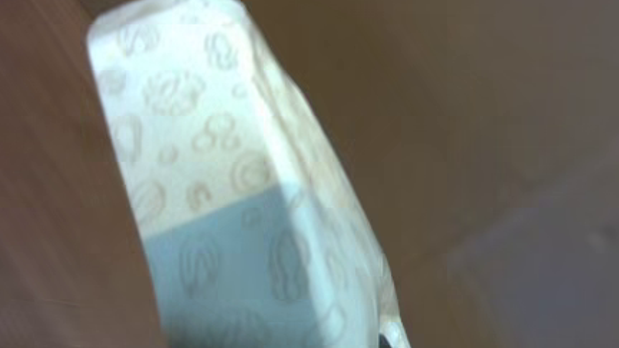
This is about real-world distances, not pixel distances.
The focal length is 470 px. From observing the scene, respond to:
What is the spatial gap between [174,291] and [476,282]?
27.7 cm

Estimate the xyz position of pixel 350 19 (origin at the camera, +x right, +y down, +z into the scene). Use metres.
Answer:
(0.030, -0.109, 0.330)

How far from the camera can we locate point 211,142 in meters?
0.069

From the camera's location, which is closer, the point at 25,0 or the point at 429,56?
the point at 429,56

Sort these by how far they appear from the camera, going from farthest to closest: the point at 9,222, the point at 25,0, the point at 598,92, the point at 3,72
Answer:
the point at 25,0, the point at 3,72, the point at 9,222, the point at 598,92

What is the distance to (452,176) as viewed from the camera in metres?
0.302

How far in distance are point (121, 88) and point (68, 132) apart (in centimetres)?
35.0

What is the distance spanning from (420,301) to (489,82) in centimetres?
16.2

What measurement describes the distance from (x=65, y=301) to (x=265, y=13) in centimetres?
25.0

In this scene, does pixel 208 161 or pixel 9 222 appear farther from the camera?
pixel 9 222

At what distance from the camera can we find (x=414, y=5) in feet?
0.981

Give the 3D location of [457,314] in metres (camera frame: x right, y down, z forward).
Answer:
(0.104, 0.099, 0.315)

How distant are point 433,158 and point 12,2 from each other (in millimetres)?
397

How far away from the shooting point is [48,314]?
0.956ft

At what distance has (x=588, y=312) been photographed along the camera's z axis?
263mm

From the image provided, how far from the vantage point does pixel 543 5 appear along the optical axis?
25.1 cm

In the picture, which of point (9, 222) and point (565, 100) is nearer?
point (565, 100)

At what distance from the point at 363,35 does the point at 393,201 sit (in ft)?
0.391

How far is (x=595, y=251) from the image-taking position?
0.255 m

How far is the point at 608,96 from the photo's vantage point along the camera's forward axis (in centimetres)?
23.9

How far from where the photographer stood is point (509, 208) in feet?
0.924

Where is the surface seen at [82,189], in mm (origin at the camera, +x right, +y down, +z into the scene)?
(-167, 12, 359)

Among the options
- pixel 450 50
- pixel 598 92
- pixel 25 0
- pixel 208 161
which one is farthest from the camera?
pixel 25 0
